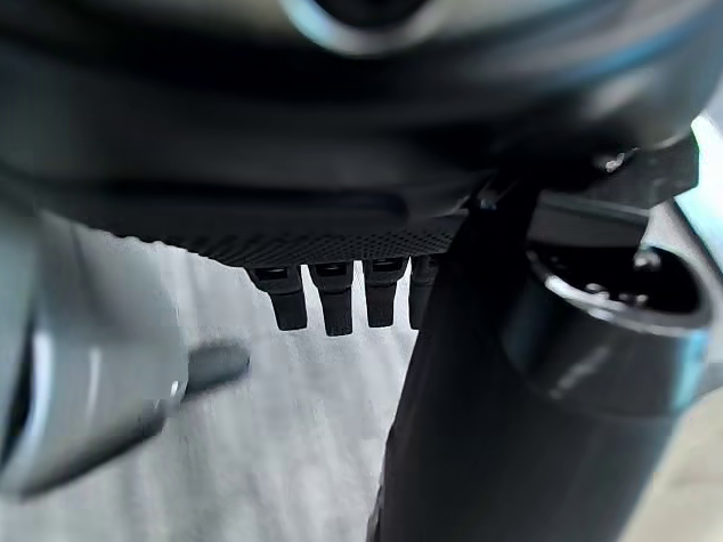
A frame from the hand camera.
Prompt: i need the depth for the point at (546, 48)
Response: 0.047 m

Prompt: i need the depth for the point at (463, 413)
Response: 0.067 m

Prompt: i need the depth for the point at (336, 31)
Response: 0.047 m

